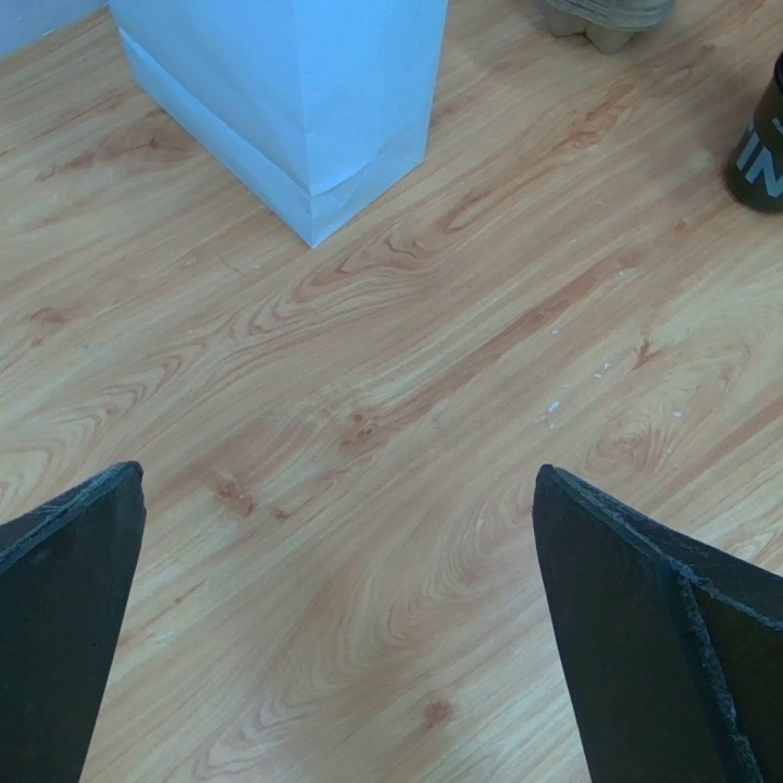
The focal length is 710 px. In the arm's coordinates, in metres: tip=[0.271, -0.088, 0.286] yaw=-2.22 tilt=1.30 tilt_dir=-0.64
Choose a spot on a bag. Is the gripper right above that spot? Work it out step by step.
Bag: pixel (294, 79)
Where the gripper would land: (354, 631)
Gap right in the image ≈ -0.029 m
Gap up in the image ≈ 0.255 m
Image right, in the arm's axes = (cos(yaw), sin(yaw)) = (cos(-2.22), sin(-2.22)) = (-0.605, -0.797)
Image up, in the arm's axes = (-sin(yaw), cos(yaw)) = (0.797, -0.605)
Move = gap right * image right + gap up * image up = -0.029 * (-0.605, -0.797) + 0.255 * (0.797, -0.605) = (0.221, -0.131) m
Goal = tip + move = (0.271, -0.088) + (0.221, -0.131) = (0.492, -0.219) m
Length of the move = sqrt(0.221^2 + (-0.131)^2) = 0.257 m
Lined up (within 0.02 m)? 0.257 >= 0.02, so no
